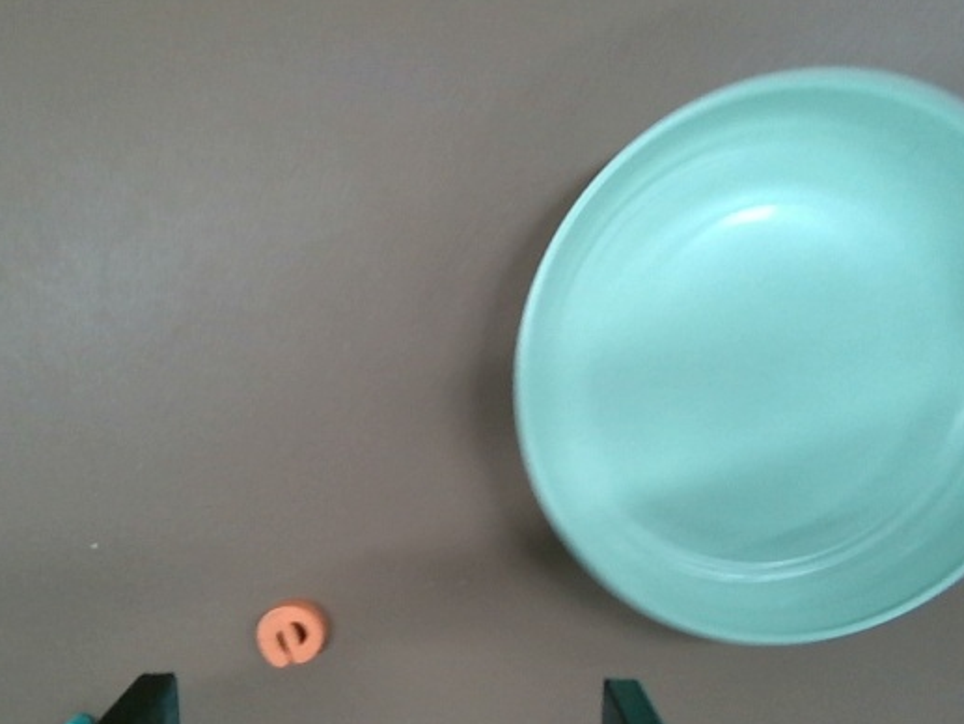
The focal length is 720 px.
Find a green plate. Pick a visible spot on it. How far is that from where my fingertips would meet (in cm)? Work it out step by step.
Where the fingertips would meet: pixel (397, 695), depth ≈ 16.4 cm
Green plate: pixel (778, 355), depth ≈ 27.0 cm
Ahead = object depth − fingertip depth = 27.0 − 16.4 = 10.6 cm
Right of the fingertips ≈ 13.6 cm
Down from the fingertips ≈ -8.9 cm
Distance = √(ahead² + right² + down²) = √(10.6² + 13.6² + (-8.9)²) = 19.4 cm
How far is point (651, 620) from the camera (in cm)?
29.3
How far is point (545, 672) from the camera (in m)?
0.296
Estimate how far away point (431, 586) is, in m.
0.290
